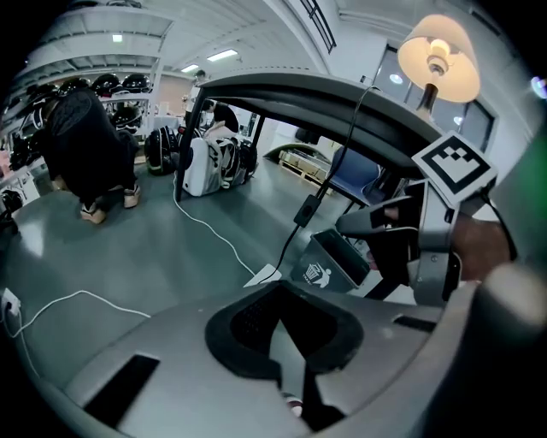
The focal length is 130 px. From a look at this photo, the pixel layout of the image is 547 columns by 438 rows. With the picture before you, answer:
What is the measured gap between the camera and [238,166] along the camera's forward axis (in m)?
1.04

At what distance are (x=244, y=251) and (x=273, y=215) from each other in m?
0.44

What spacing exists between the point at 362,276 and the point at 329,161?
1.93m

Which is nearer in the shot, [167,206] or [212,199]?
[167,206]

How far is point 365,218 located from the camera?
0.430 feet

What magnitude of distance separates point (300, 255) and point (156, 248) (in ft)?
2.59

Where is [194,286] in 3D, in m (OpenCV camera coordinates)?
(-0.336, 0.281, 0.444)

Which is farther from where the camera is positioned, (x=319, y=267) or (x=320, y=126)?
(x=320, y=126)

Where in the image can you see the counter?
[281, 86]

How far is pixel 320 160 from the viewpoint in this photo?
2.09 metres

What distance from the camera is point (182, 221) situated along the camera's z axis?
66.9cm

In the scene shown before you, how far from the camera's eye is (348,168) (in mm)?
1028

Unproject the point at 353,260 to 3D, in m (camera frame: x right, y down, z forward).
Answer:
(0.348, 0.192, 0.516)

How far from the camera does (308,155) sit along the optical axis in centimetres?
222.5

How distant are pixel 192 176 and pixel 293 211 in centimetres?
86.5

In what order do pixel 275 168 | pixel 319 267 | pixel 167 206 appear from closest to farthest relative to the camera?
pixel 319 267 → pixel 167 206 → pixel 275 168

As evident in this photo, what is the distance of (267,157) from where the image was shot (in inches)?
101.14

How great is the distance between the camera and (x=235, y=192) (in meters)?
1.10
